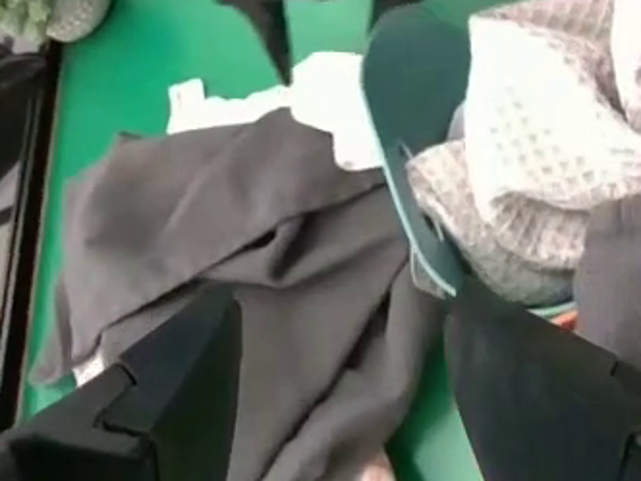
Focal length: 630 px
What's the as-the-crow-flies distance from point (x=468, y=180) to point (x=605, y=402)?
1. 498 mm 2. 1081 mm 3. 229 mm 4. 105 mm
3. 229 mm
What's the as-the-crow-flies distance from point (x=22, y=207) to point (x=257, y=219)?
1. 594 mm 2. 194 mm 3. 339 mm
3. 339 mm
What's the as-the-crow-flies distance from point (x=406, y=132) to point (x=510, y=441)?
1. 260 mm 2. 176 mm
1. 260 mm
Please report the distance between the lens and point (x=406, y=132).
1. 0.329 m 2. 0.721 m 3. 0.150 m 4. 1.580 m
1. 0.329 m
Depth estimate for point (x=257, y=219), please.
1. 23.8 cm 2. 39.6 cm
2. 39.6 cm
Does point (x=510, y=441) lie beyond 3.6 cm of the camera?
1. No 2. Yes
2. Yes
